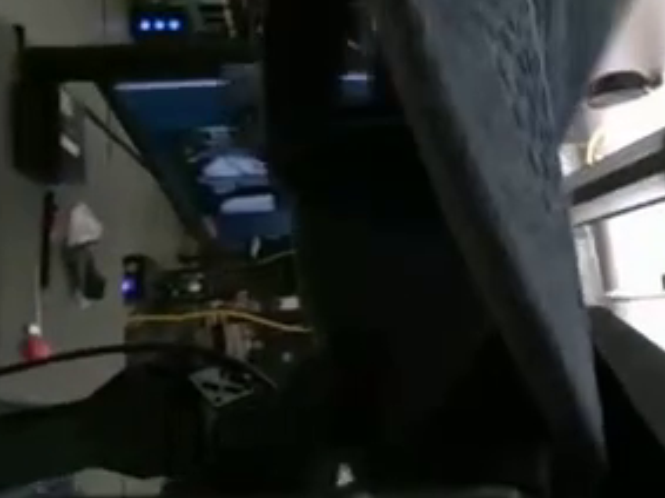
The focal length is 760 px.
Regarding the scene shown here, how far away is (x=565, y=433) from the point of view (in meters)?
0.074

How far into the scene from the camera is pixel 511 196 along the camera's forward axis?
75 mm

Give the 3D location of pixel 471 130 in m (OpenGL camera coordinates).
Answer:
(0.014, 0.012, -0.073)

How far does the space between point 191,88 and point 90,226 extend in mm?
385

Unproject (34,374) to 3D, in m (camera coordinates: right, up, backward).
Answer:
(-0.352, -0.150, -1.023)

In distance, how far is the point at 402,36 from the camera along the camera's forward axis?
7.2 centimetres

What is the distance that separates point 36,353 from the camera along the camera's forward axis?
1.036m

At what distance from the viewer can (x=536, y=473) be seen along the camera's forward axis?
2.43 inches

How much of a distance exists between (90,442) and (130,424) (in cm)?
2.8

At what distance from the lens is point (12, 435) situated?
0.561 metres

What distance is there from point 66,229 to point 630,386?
1.180 metres

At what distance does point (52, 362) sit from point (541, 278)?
1.049 meters

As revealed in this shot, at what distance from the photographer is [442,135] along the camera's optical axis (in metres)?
0.073

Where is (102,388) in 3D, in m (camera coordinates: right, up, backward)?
(-0.154, -0.095, -0.574)

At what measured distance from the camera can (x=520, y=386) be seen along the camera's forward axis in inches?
2.96

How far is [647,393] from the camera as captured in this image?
0.073 metres

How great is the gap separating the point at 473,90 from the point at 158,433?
1.748 ft
